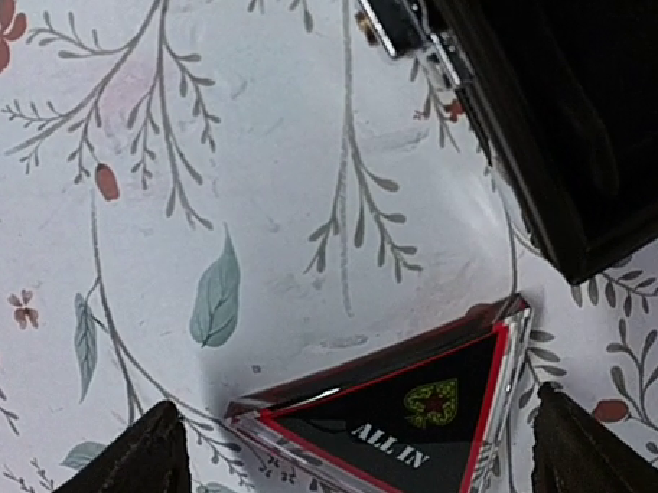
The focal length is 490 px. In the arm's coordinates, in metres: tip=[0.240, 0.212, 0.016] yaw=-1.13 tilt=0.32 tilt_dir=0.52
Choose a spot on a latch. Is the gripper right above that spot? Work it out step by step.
Latch: at (398, 20)
Going straight down, the gripper lands at: (361, 414)
Gap right in the picture ≈ 0.008 m
Gap up in the picture ≈ 0.076 m
Picture right, in the arm's axes = (cos(yaw), sin(yaw)) = (cos(-1.13), sin(-1.13)) = (0.427, -0.904)
Picture up, in the arm's axes = (-sin(yaw), cos(yaw)) = (0.904, 0.427)
Move = gap right · picture right + gap up · picture up = 0.008 · (0.427, -0.904) + 0.076 · (0.904, 0.427) = (0.072, 0.025) m
Target = tip + move = (0.240, 0.212) + (0.072, 0.025) = (0.312, 0.237) m
Distance to move = √(0.072² + 0.025²) = 0.076 m
Lined up (within 0.02 m)? 0.076 ≥ 0.02, so no
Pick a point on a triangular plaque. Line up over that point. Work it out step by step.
Triangular plaque: at (396, 427)
Going straight down, the gripper lands at: (361, 414)
Gap right in the picture ≈ 0.008 m
Gap up in the picture ≈ -0.004 m
Picture right, in the arm's axes = (cos(yaw), sin(yaw)) = (cos(-1.13), sin(-1.13)) = (0.427, -0.904)
Picture up, in the arm's axes = (-sin(yaw), cos(yaw)) = (0.904, 0.427)
Move = gap right · picture right + gap up · picture up = 0.008 · (0.427, -0.904) + (-0.004) · (0.904, 0.427) = (0.000, -0.009) m
Target = tip + move = (0.240, 0.212) + (0.000, -0.009) = (0.240, 0.203) m
Distance to move = √(0.000² + (-0.009)²) = 0.009 m
Lined up before moving (within 0.02 m)? 0.009 < 0.02, so yes
